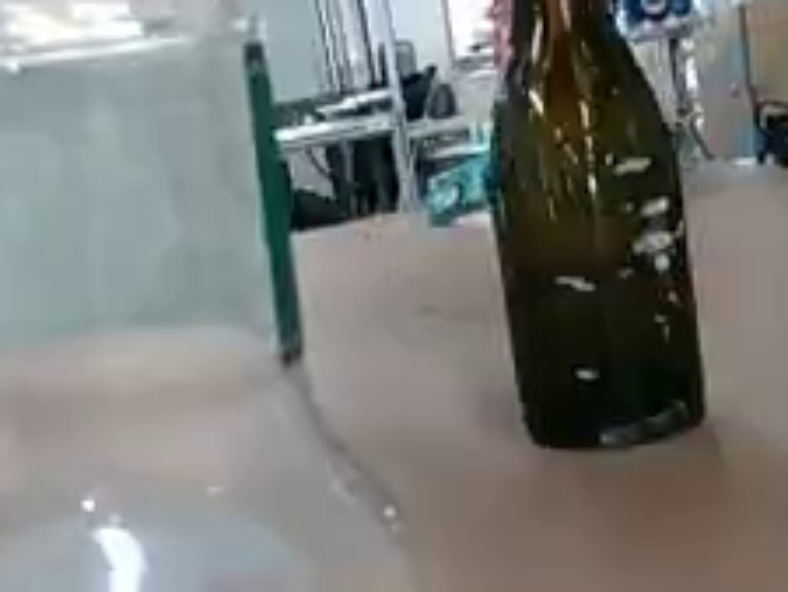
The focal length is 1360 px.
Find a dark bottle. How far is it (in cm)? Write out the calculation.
Location: (586, 201)
Endpoints: (498, 121), (651, 100)
Size in pixels = √((651 - 498)² + (121 - 100)²) = 154 px
Physical size ≈ 6.7 cm
Distance from the camera = focal length × physical size / size in pixels = 1360 × 6.7 / 154 = 59.2 cm
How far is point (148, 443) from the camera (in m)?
0.103
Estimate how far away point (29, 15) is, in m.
0.100
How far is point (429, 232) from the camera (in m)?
1.509
